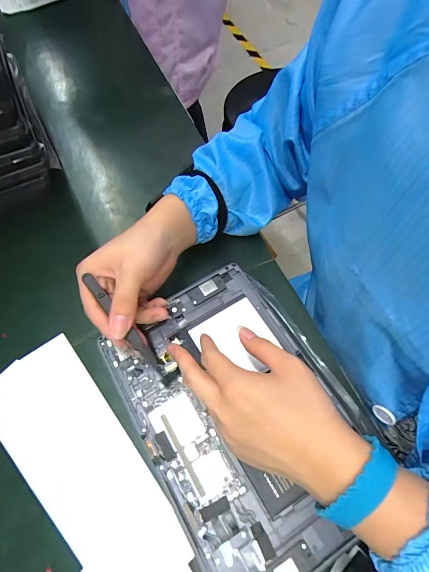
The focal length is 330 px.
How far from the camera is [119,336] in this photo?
0.267 m

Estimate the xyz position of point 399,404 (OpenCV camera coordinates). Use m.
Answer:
(0.152, 0.097, 0.271)

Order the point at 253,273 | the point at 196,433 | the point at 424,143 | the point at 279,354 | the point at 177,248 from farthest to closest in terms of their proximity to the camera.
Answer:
the point at 253,273, the point at 177,248, the point at 196,433, the point at 279,354, the point at 424,143

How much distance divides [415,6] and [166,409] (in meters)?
0.333

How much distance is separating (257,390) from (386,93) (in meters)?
0.211

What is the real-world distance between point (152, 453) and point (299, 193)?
326mm

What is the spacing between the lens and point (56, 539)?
280 mm

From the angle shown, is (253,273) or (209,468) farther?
(253,273)

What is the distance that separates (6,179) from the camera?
0.380 meters

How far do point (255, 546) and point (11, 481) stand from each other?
8.92 inches

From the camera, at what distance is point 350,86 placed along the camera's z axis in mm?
230

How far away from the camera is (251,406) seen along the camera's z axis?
22.9cm

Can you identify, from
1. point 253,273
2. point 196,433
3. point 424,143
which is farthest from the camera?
point 253,273

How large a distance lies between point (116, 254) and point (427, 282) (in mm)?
234

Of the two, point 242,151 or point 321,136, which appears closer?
point 321,136

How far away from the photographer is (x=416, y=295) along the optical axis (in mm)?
205

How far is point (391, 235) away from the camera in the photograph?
0.214 metres

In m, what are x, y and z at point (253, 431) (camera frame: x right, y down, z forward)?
(0.027, 0.103, 0.231)

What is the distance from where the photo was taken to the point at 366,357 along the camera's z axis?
0.894 feet

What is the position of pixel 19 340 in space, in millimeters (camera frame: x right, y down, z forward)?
(-215, 60, 352)

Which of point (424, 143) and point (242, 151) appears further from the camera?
point (242, 151)

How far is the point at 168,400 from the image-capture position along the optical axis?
300 millimetres

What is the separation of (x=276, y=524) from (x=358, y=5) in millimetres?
382
